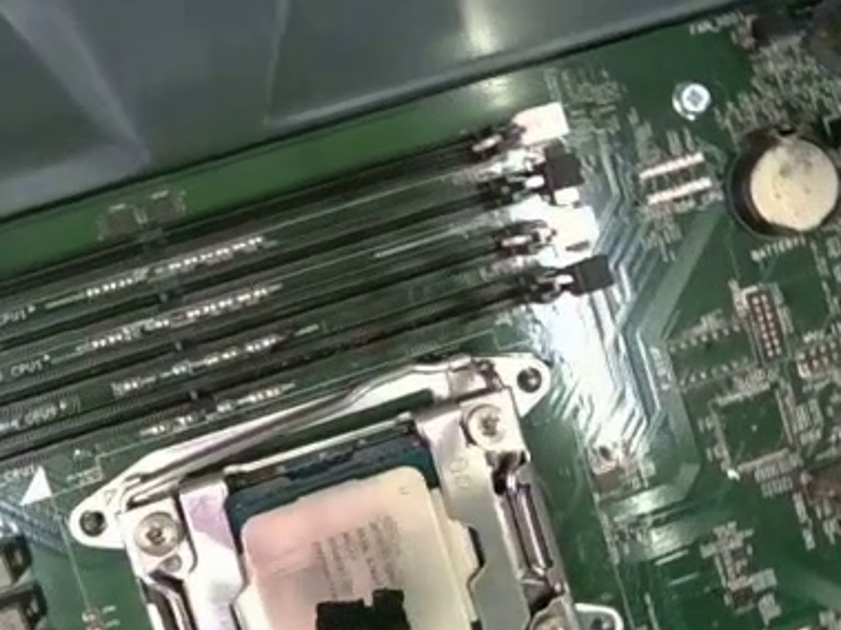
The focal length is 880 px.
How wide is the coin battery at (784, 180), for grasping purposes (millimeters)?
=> Approximately 23 millimeters.
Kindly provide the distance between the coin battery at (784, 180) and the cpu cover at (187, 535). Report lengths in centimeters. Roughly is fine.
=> Approximately 14 centimeters.
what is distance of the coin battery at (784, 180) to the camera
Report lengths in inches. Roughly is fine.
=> Approximately 7 inches.
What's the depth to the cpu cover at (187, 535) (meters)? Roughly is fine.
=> Approximately 0.17 meters.
